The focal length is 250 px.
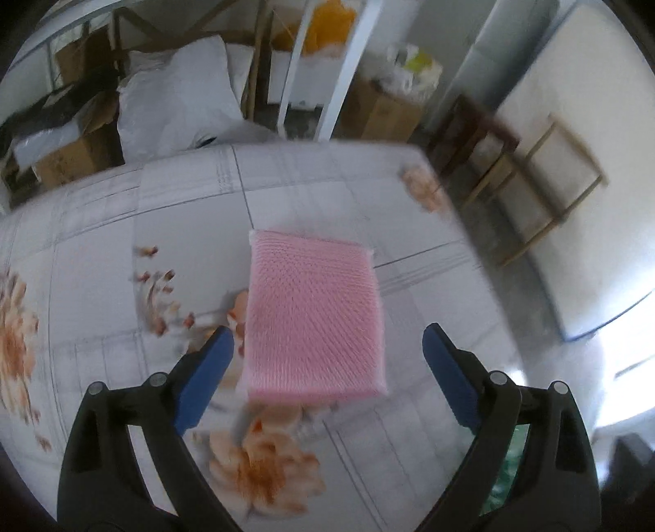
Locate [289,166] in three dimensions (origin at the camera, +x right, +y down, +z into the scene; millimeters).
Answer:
(-39, -92, 233)

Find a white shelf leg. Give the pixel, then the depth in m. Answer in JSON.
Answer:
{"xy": [340, 81], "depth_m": 0.413}

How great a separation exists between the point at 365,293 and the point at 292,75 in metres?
0.991

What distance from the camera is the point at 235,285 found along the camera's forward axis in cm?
16.4

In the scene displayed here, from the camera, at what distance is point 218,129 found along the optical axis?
2.686 feet

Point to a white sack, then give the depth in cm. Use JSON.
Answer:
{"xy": [177, 94], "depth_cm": 62.4}

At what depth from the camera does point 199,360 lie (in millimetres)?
77

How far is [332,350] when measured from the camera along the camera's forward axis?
13.3cm

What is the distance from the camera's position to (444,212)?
0.876 ft

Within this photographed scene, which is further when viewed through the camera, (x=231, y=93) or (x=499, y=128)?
(x=499, y=128)

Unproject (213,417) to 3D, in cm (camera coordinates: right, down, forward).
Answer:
(-7.0, 9.5, 11.8)

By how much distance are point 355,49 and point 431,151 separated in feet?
3.803

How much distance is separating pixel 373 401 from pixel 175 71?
1.029 metres

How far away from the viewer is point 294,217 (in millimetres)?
204

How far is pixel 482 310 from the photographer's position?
0.210 metres

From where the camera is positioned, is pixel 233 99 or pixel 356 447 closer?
pixel 356 447

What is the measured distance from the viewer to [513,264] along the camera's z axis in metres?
1.055

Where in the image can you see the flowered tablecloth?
(102,253)

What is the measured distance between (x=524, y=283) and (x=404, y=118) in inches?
40.96

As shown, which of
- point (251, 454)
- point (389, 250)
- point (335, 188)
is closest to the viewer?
point (251, 454)
